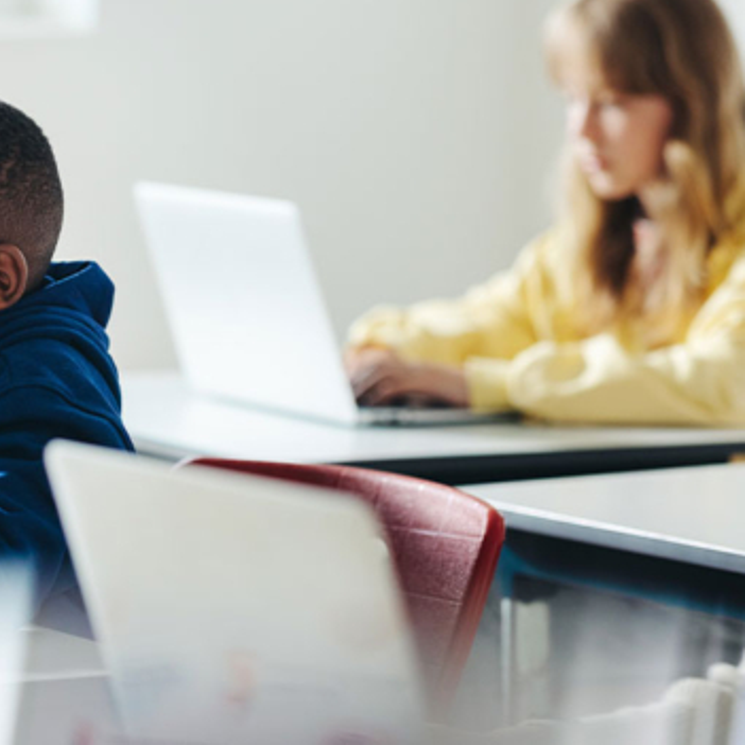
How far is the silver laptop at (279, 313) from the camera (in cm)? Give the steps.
Opposite edges: (134, 188), (502, 418)
Real span ≈ 39.5 cm
Apparent span = sqrt((502 - 134)^2 + (418 - 188)^2) = 434 px
Focal length ≈ 3490 px
Depth = focal length * real span / apparent span = 3490 * 39.5 / 434 = 317.6 cm
